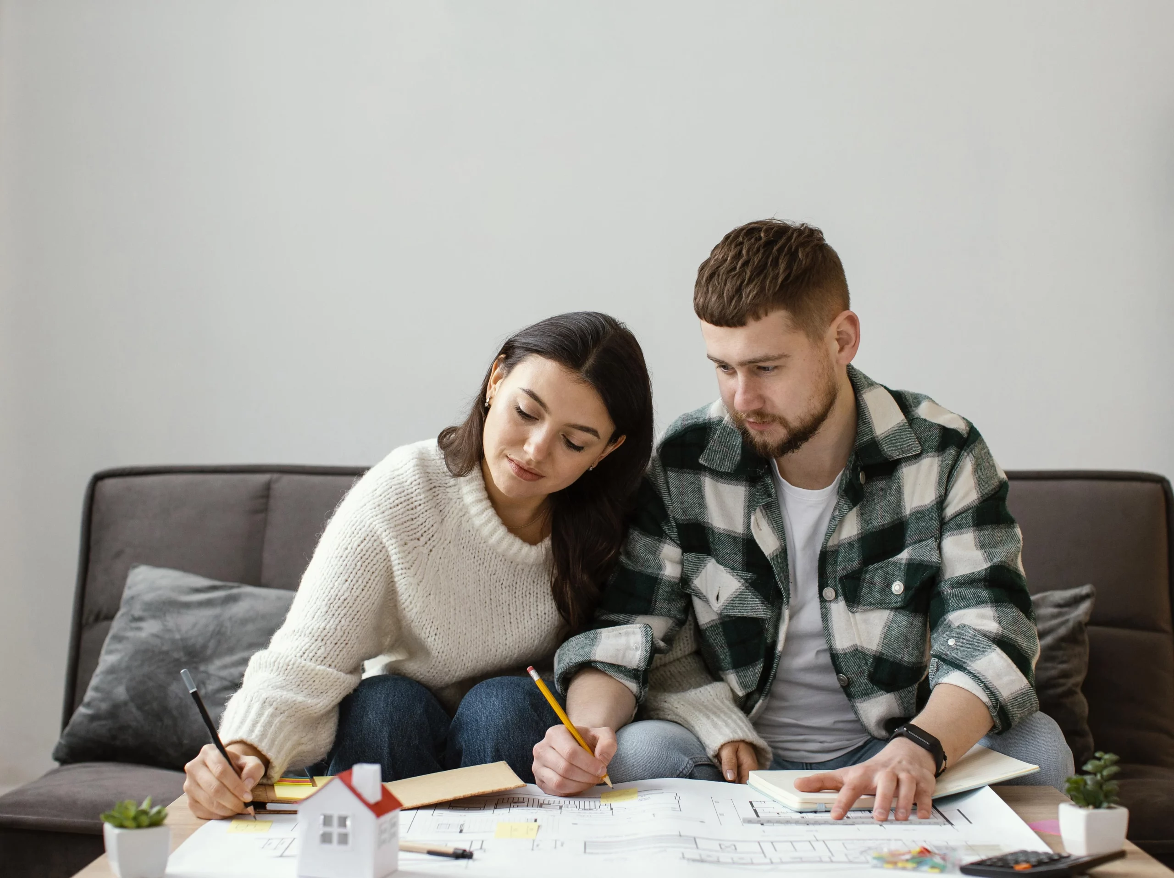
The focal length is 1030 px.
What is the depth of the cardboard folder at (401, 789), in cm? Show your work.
Edge pixels: (255, 800), (520, 779)
Real size ≈ 28.7 cm
Apparent size = √((520 - 255)² + (800 - 779)²) = 266 px
Depth = focal length × real size / apparent size = 1030 × 28.7 / 266 = 111.1 cm
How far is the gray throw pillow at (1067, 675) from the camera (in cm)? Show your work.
Edge pixels: (1077, 586), (1077, 768)
Real size ≈ 29.8 cm
Apparent size = 768 - 586 = 182 px
Depth = focal length × real size / apparent size = 1030 × 29.8 / 182 = 168.6 cm
